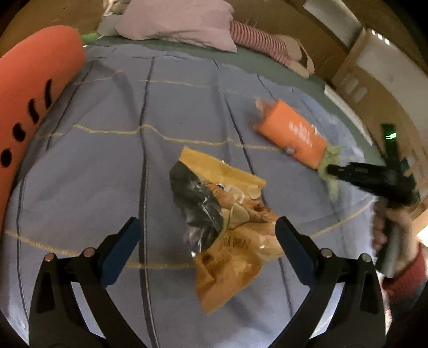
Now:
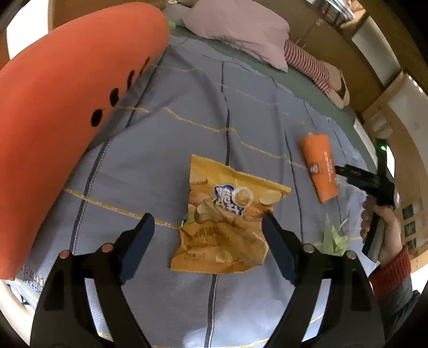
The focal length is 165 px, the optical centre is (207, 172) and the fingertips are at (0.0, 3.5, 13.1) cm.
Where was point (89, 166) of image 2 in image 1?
[15, 206]
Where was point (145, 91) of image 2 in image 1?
[64, 112]
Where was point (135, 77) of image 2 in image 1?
[39, 104]
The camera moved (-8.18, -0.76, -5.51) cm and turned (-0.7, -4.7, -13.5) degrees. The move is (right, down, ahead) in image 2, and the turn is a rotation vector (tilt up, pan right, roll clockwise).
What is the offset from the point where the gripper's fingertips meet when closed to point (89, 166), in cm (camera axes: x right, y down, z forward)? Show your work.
In image 1: (15, 206)
Lens distortion: too large to triangulate
Depth ≈ 15.8 cm
Right of the camera ≈ -14.0 cm
Down from the camera ≈ -0.7 cm
Offset = (right, down, depth) − fingertips = (-14.0, -0.7, 15.8) − (0.0, 3.5, 13.1) = (-14.0, -4.2, 2.7) cm
Between the fingers? no
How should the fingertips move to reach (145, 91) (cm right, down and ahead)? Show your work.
In image 1: (64, 112)
Lens distortion: too large to triangulate
Depth ≈ 24.6 cm
Right of the camera ≈ -10.8 cm
Down from the camera ≈ -14.0 cm
Offset = (right, down, depth) − fingertips = (-10.8, -14.0, 24.6) − (0.0, 3.5, 13.1) = (-10.8, -17.5, 11.5) cm
Between the fingers? no
